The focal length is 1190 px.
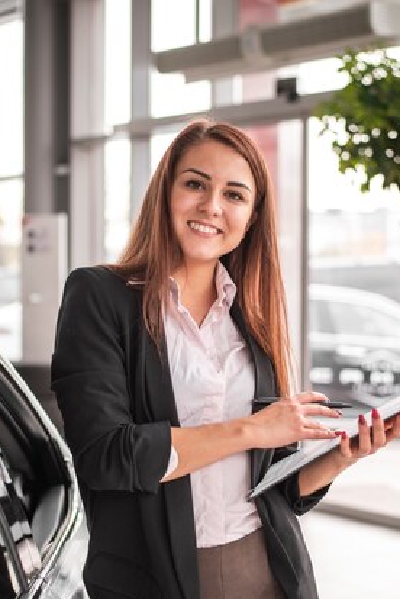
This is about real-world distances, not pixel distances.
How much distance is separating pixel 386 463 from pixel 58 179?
4.09 m

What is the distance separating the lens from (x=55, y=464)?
7.84 ft

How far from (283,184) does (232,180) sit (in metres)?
5.93

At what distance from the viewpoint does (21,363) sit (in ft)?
28.2

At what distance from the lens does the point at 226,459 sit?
6.09ft

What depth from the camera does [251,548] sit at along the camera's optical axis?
72.3 inches

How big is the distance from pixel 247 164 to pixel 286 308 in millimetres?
270

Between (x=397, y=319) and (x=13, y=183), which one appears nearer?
(x=397, y=319)

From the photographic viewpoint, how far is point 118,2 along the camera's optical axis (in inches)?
385

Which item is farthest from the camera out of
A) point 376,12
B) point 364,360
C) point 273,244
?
point 364,360

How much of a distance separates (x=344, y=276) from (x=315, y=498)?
18.6 feet

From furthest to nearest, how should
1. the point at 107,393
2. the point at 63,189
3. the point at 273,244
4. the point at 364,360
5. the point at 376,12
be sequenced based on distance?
the point at 63,189
the point at 364,360
the point at 376,12
the point at 273,244
the point at 107,393

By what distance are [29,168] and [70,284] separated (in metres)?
8.11

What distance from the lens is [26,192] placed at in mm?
9882

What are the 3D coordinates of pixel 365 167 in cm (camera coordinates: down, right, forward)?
(-54, 68, 491)

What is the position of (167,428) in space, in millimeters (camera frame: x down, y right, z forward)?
(188, -48, 1738)

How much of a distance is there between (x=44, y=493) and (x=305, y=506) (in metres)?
0.60

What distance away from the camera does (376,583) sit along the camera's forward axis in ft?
18.1

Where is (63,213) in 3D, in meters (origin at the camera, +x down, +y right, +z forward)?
(-0.69, -1.10, 9.66)

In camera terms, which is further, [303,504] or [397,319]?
[397,319]

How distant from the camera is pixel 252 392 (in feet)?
6.31

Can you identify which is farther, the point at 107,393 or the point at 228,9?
the point at 228,9

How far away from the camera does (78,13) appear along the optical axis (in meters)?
9.96
